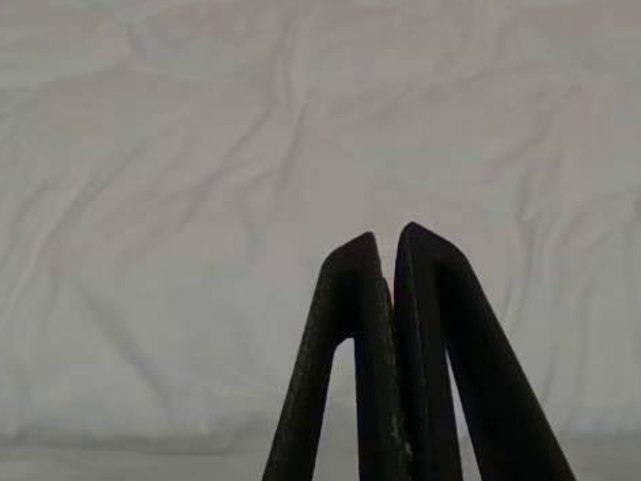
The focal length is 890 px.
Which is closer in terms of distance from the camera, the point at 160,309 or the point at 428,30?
the point at 160,309

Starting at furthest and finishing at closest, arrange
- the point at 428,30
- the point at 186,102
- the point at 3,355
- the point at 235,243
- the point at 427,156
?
the point at 428,30
the point at 186,102
the point at 427,156
the point at 235,243
the point at 3,355

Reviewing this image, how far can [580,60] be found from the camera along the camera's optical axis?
69.2cm

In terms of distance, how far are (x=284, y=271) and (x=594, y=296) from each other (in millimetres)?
175

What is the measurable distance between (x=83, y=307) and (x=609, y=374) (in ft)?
0.952

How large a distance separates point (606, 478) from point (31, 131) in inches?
17.41

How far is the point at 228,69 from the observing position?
27.19 inches

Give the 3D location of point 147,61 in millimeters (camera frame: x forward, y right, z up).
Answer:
(702, -137, 140)

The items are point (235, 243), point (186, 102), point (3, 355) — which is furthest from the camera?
point (186, 102)

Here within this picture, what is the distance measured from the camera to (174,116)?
63.7cm

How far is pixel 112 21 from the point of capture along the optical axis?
76.0cm

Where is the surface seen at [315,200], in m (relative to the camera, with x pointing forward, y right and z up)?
(0.553, -0.003, 0.025)

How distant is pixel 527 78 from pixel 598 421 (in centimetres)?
30.7

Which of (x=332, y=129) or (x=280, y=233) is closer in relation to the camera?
(x=280, y=233)

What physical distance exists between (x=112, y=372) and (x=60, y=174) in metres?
0.172

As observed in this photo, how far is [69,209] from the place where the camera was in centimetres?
55.4

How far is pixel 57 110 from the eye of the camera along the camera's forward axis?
0.648m

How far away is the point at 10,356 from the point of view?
0.476m

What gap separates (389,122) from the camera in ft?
2.050

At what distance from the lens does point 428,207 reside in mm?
546

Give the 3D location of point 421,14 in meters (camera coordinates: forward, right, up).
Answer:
(0.758, 0.086, 0.191)

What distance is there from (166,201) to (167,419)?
0.504 feet

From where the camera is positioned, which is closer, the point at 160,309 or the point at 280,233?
the point at 160,309
